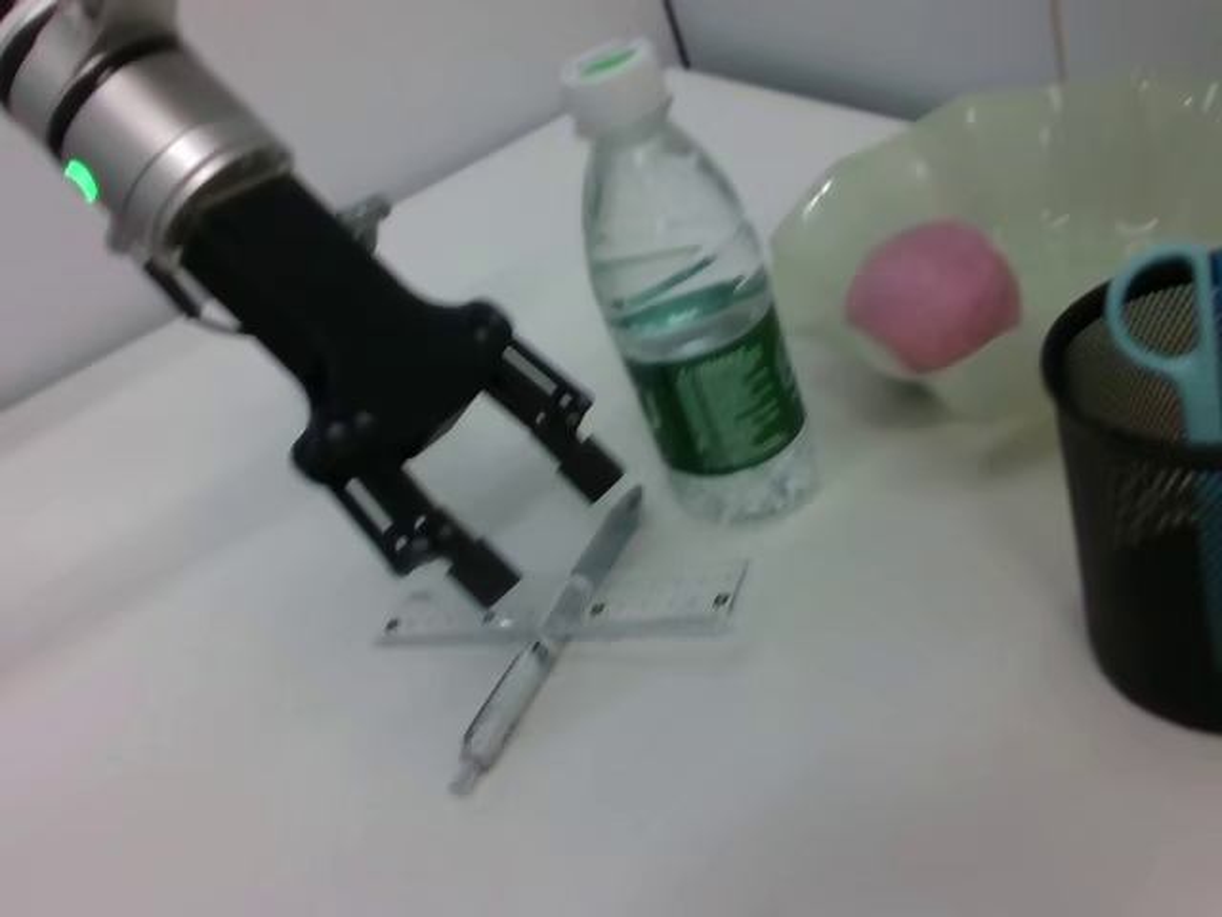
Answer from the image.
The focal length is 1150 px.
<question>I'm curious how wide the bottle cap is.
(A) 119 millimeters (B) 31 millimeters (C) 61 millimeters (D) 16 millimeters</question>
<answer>B</answer>
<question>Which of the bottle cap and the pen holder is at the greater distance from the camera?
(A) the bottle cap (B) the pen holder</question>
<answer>A</answer>
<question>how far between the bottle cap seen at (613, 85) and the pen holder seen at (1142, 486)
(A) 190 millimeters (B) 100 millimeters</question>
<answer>A</answer>
